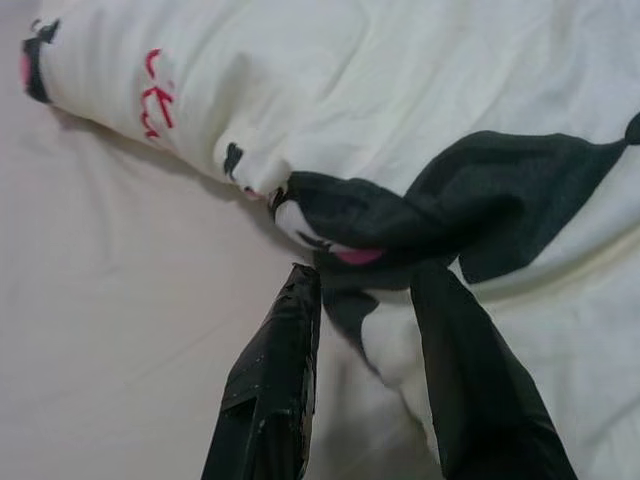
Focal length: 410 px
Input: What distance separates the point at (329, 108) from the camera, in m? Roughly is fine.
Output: about 0.18 m
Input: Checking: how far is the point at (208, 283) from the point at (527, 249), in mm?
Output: about 182 mm
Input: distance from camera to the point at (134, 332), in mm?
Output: about 242 mm
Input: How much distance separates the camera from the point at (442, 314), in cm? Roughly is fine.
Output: about 8 cm
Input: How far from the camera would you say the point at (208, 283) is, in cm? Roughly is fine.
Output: about 25 cm
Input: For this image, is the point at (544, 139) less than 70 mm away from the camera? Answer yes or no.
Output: no
